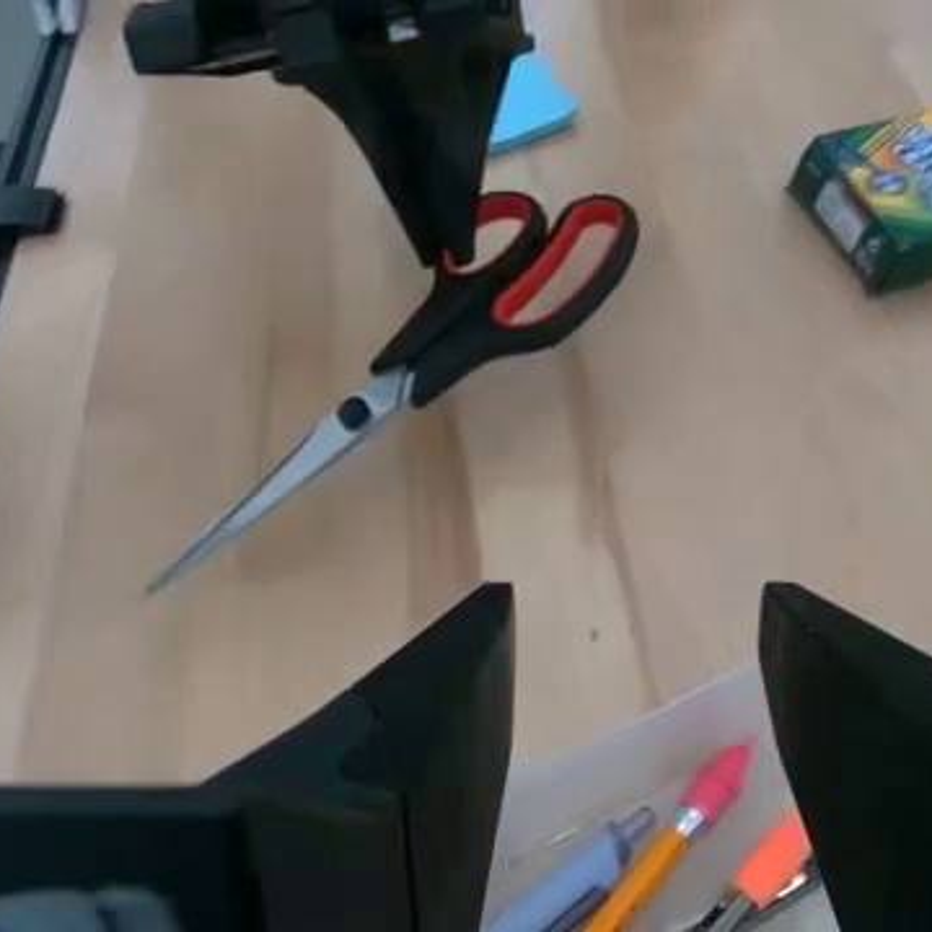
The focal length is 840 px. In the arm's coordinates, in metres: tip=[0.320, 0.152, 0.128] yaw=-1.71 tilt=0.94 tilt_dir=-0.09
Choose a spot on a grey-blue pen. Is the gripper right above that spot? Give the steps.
Grey-blue pen: at (594, 868)
Going straight down, the gripper lands at: (628, 817)
Error right in the image ≈ -0.009 m
Error up in the image ≈ -0.012 m
Image right, in the arm's axes = (cos(yaw), sin(yaw)) = (cos(-1.71), sin(-1.71)) = (-0.139, -0.990)
Image up, in the arm's axes = (-sin(yaw), cos(yaw)) = (0.990, -0.139)
Move = error right × image right + error up × image up = -0.009 × (-0.139, -0.990) + (-0.012) × (0.990, -0.139) = (-0.011, 0.011) m
Goal = tip + move = (0.320, 0.152) + (-0.011, 0.011) = (0.309, 0.163) m
Distance to move = √((-0.011)² + 0.011²) = 0.016 m
Lined up (within 0.02 m)? 0.016 < 0.02, so yes
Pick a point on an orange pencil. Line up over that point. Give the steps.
Orange pencil: at (715, 788)
Going straight down, the gripper lands at: (628, 817)
Error right in the image ≈ 0.023 m
Error up in the image ≈ 0.007 m
Image right, in the arm's axes = (cos(yaw), sin(yaw)) = (cos(-1.71), sin(-1.71)) = (-0.139, -0.990)
Image up, in the arm's axes = (-sin(yaw), cos(yaw)) = (0.990, -0.139)
Move = error right × image right + error up × image up = 0.023 × (-0.139, -0.990) + 0.007 × (0.990, -0.139) = (0.004, -0.024) m
Goal = tip + move = (0.320, 0.152) + (0.004, -0.024) = (0.324, 0.128) m
Distance to move = √(0.004² + (-0.024)²) = 0.024 m
Lined up before the move (within 0.02 m)? 0.024 ≥ 0.02, so no
